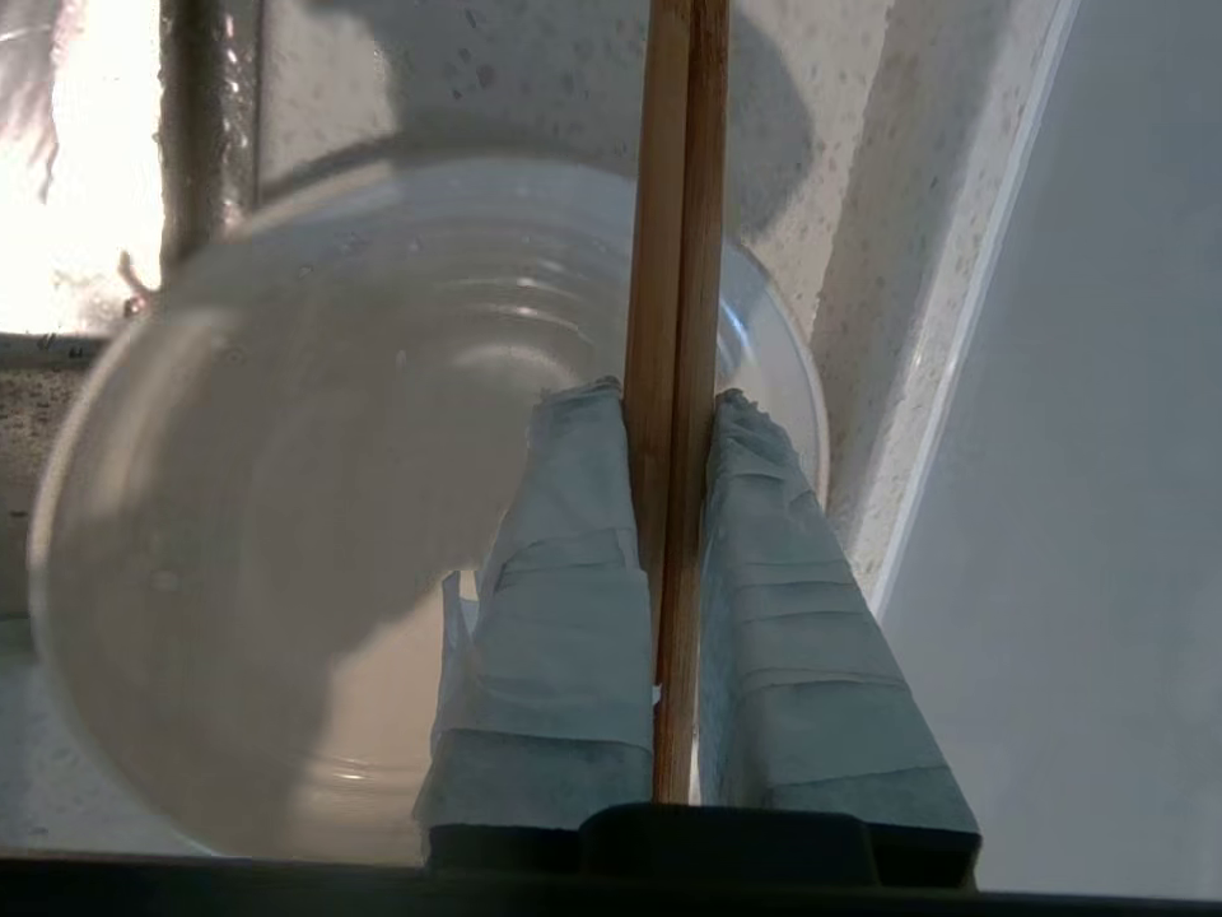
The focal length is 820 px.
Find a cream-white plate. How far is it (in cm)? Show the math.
Pixel: (297, 511)
Opposite edges: (168, 818), (441, 162)
Apparent size = sqrt((441 - 168)**2 + (818 - 162)**2) = 711 px
Physical size ~ 16.9 cm
Distance from the camera = focal length * physical size / apparent size = 820 * 16.9 / 711 = 19.5 cm
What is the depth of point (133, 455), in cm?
17.4
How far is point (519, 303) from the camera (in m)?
0.211
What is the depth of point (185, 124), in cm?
18.5
